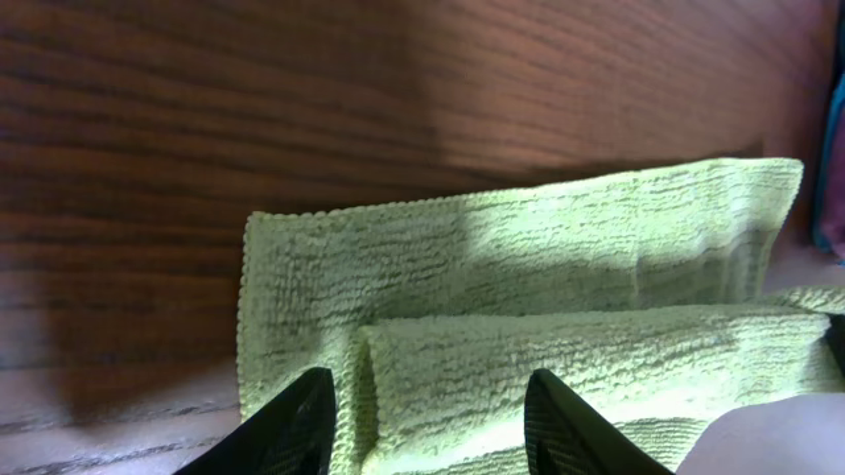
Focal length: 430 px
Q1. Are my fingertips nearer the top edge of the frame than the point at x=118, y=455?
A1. Yes.

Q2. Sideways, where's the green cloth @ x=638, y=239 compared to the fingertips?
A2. 90 mm right.

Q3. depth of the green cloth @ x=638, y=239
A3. 179 mm.

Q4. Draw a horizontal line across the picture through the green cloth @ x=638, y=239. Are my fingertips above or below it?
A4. Below.

